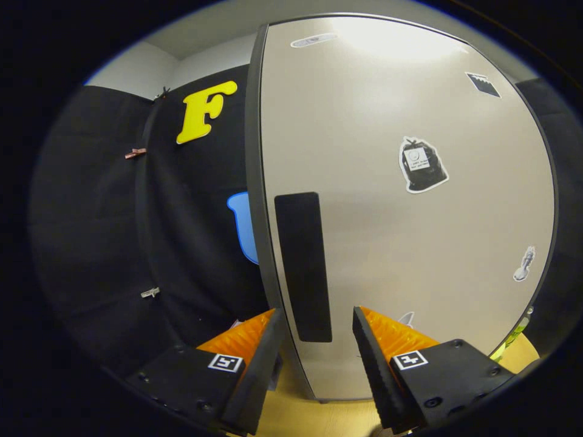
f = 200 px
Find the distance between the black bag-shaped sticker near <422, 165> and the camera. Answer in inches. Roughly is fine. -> Around 5 in.
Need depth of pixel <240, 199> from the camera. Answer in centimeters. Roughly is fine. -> Around 68 cm.
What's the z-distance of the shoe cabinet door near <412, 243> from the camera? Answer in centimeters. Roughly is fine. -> Around 14 cm.
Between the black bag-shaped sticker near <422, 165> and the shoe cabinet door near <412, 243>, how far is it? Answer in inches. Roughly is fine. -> Around 3 in.
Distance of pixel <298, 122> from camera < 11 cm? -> No.
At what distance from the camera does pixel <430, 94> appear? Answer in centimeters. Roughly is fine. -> Around 11 cm.
